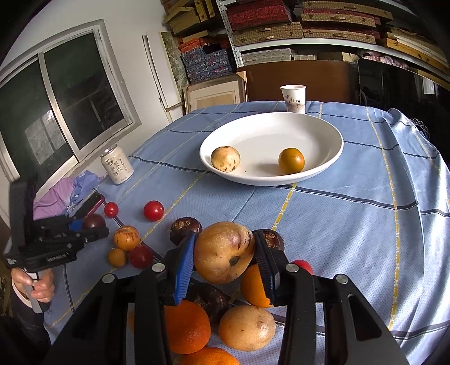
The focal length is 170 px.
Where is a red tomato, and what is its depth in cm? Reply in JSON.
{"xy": [153, 209], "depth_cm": 23.5}
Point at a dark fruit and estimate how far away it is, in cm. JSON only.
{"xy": [182, 226], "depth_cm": 19.7}
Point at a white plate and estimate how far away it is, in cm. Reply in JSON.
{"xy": [258, 137], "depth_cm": 35.3}
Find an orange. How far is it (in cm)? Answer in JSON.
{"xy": [188, 327], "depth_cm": 8.3}
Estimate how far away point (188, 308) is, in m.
0.10
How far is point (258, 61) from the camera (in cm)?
105.2
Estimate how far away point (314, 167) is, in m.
0.23
